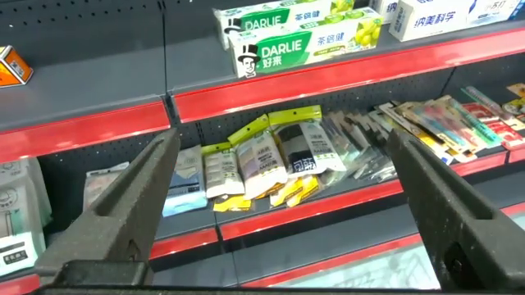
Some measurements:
3D distance between the orange box located at (15, 70) and the white-green pack located at (276, 48): 37.8 centimeters
the white-green pack located at (276, 48) breadth: 5.4 centimeters
